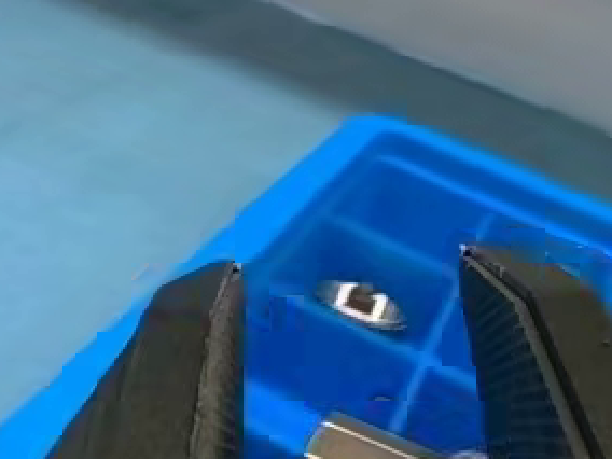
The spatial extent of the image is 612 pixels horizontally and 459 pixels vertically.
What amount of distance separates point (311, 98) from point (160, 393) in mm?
421

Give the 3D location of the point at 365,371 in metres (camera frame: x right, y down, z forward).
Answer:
(0.016, 0.039, 0.239)

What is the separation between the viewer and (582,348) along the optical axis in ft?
0.255

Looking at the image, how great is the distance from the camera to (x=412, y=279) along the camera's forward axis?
0.281 m

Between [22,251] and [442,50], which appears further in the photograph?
[442,50]

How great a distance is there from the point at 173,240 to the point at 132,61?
174 mm

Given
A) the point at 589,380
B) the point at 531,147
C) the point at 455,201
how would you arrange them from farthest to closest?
the point at 531,147, the point at 455,201, the point at 589,380

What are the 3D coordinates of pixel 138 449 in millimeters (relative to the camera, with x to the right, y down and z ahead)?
(-13, 17, 68)

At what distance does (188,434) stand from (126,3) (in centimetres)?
50.3

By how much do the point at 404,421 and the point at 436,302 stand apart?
0.064 metres

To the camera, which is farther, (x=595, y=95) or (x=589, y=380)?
(x=595, y=95)

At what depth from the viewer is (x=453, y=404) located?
9.11 inches

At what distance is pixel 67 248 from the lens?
30.0 cm

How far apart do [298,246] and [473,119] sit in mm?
302

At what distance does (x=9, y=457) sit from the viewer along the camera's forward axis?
0.481 ft

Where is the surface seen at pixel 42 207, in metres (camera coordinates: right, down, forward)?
(-0.099, -0.008, 0.316)

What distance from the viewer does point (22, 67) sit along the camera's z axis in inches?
16.33

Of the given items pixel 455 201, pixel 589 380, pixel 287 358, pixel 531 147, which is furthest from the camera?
pixel 531 147

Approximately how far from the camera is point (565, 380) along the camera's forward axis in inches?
2.94

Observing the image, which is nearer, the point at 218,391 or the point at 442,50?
the point at 218,391

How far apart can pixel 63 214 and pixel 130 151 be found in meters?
0.064

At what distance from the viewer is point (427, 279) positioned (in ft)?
0.918

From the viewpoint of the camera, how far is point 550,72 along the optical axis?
0.569 m
